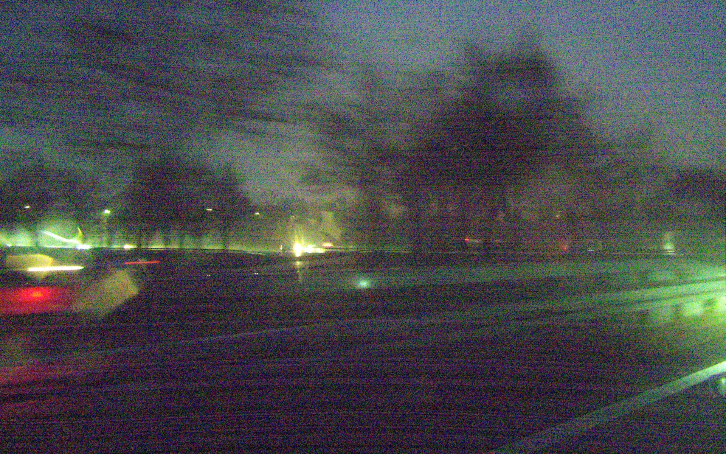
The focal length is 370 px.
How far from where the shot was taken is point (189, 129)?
333 inches

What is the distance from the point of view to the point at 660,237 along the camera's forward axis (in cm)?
5995

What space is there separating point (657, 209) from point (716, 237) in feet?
159

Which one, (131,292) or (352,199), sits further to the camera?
(352,199)

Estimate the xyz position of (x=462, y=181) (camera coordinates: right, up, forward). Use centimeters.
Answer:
(323, 154, 1240)

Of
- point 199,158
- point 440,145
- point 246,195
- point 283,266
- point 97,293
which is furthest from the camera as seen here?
point 246,195

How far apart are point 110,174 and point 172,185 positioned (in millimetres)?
2618

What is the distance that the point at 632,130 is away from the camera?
51.3 ft

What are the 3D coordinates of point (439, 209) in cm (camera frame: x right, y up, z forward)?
(528, 137, 2651)

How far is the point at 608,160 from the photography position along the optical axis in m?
15.5

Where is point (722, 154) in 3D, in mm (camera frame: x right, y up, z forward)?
(19857, 4041, 20757)

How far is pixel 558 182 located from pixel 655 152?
35.2ft

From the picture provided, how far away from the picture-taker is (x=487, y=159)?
1026 centimetres

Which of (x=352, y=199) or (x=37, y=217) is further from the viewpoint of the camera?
(x=37, y=217)

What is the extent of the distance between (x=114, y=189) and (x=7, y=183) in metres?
48.1

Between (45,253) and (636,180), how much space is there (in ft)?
165

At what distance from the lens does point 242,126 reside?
6.00 meters

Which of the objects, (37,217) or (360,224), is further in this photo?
(37,217)

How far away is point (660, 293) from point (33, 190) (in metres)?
59.4

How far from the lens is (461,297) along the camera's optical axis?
9097mm

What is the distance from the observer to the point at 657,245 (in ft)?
197

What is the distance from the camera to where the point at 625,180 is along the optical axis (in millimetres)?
16020

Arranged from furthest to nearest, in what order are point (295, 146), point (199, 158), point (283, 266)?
1. point (283, 266)
2. point (295, 146)
3. point (199, 158)
